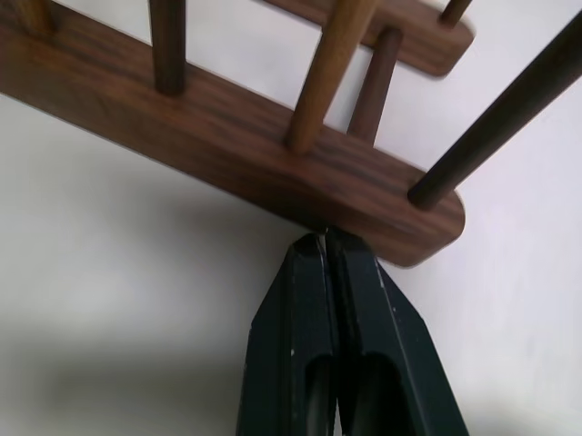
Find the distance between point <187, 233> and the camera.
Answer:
~97mm.
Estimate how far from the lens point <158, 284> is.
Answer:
~90mm.
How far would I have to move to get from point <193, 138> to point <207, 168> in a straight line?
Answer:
~11mm.
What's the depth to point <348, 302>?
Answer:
~64mm.
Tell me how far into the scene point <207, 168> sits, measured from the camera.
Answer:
~97mm.
